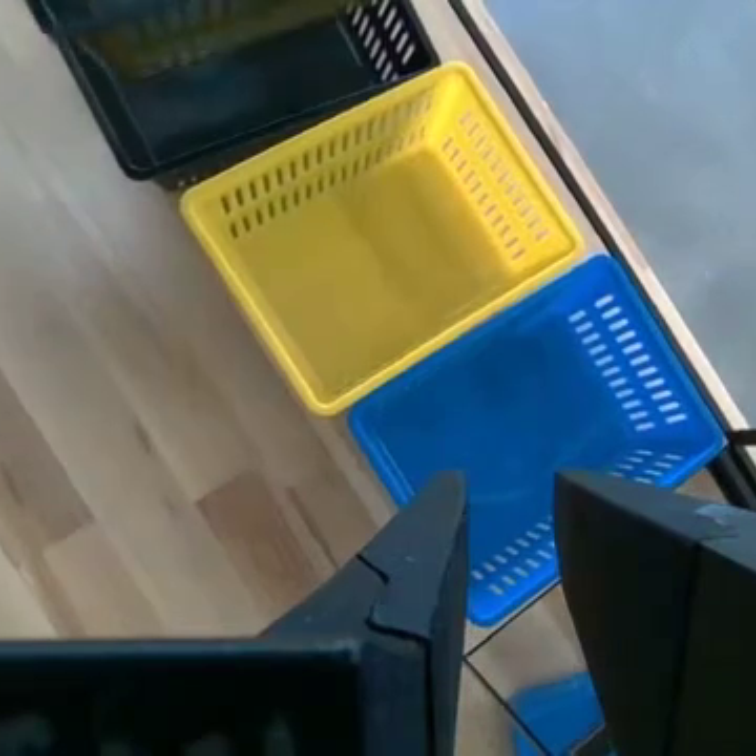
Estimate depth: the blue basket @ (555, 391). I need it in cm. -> around 39.2 cm
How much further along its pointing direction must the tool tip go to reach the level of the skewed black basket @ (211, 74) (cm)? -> around 34.0 cm
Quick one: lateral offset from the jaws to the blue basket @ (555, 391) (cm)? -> 5.1 cm right
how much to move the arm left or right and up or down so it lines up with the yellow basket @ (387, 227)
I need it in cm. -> 4.5 cm left / 0.2 cm up
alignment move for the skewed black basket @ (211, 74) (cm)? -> 15.1 cm left / 8.5 cm up
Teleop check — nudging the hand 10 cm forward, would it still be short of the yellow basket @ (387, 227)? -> yep
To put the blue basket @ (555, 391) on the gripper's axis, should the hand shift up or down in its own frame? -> down
